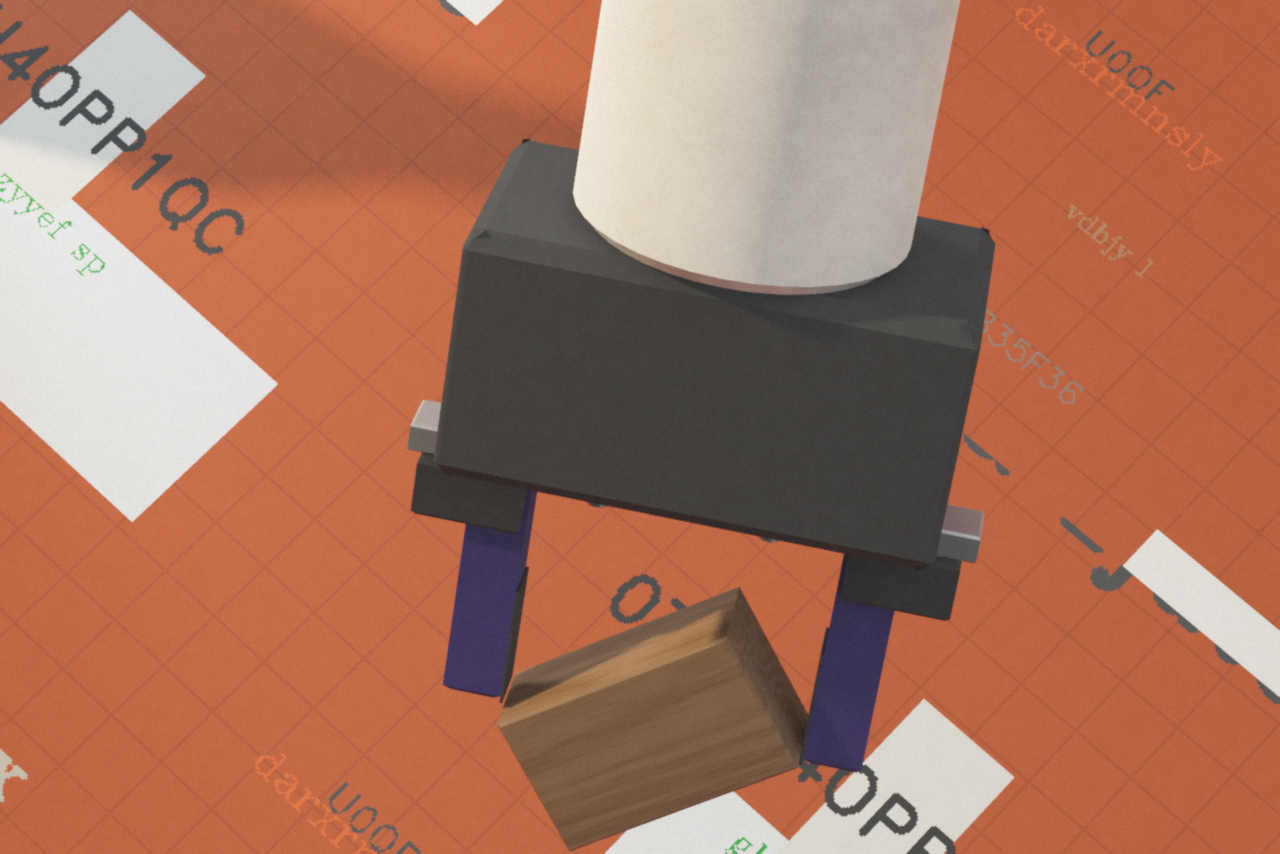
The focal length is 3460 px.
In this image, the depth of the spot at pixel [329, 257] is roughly 98.4 cm.
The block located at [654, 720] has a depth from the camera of 69.9 cm.
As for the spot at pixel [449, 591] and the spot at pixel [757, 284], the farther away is the spot at pixel [449, 591].
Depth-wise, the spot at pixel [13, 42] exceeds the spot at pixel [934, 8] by 38.8 cm.
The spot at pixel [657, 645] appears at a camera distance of 70.2 cm.
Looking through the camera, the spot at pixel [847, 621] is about 68.9 cm away.
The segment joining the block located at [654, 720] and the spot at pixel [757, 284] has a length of 10.9 cm.
